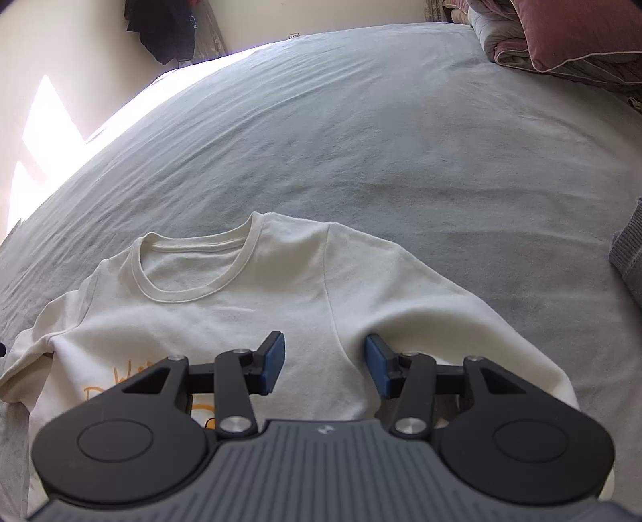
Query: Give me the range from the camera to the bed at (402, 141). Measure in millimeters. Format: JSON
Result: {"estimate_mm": 307}
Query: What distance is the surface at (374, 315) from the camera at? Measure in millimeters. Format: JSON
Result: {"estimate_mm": 157}
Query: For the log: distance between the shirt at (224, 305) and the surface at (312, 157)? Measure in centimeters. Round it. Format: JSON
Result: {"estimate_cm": 20}
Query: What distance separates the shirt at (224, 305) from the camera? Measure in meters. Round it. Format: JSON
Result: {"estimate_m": 0.21}
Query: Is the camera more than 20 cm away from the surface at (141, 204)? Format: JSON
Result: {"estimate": true}
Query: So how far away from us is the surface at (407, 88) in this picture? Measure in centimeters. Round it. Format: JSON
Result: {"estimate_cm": 41}
